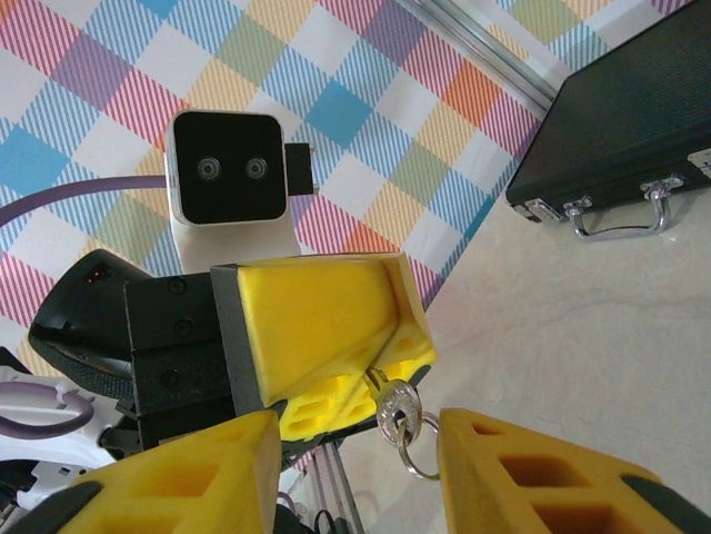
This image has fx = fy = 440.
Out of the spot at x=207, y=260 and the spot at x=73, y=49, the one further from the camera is the spot at x=73, y=49.
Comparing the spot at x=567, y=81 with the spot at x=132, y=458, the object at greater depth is the spot at x=567, y=81.
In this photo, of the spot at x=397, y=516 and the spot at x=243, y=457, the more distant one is the spot at x=397, y=516.
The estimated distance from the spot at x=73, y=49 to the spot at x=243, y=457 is 31.5 inches.
